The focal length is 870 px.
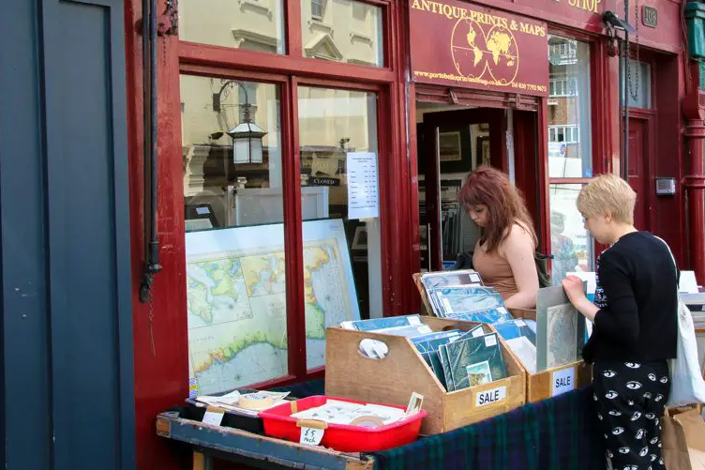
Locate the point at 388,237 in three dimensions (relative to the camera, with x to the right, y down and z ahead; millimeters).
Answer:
(204, 16, 4913)

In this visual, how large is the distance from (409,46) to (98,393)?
8.74ft

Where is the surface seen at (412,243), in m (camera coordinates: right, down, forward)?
(0.34, 0.05, 4.96)

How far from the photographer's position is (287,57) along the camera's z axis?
14.0 feet

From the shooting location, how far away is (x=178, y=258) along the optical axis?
3.71 m

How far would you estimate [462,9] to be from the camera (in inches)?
211

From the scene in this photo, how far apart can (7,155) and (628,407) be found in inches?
105

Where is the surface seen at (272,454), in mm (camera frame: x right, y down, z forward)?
(-292, 798, 3153)

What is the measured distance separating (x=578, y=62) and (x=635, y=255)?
3540 millimetres

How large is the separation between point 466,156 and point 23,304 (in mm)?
4240

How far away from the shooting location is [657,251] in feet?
11.8

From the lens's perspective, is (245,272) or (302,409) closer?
(302,409)

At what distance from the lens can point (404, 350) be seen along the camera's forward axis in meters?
3.34

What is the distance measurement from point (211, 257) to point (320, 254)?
2.41ft

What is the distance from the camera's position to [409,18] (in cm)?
497

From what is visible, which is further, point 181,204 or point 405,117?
point 405,117

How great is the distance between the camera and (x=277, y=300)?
172 inches

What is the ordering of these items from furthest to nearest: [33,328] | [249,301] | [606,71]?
[606,71], [249,301], [33,328]

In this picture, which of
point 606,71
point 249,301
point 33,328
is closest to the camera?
point 33,328

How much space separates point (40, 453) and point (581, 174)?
476cm

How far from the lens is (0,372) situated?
3.16 m

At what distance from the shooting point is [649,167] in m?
7.81

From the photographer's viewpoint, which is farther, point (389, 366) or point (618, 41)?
point (618, 41)
